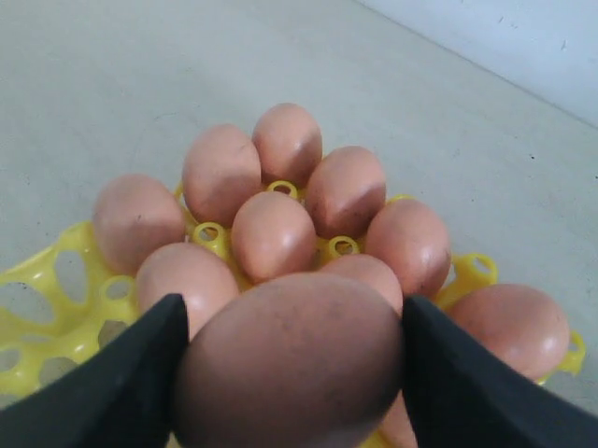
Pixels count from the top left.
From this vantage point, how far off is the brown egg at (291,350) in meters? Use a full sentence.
The distance from the camera to the brown egg at (291,350) is 0.087 m.
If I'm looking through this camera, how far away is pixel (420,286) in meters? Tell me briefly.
In camera coordinates, pixel (420,286) has a depth of 0.211 m.
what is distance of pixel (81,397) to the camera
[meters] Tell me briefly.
Pixel (81,397) appears at a camera distance of 0.072 m.
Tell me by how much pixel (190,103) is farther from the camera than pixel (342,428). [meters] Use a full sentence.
The distance from the camera to pixel (190,103) minus the distance to pixel (342,428) comes out to 0.276 m.
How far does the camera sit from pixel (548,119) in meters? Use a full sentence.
Relative to the camera, pixel (548,119) sits at a depth of 0.367 m.
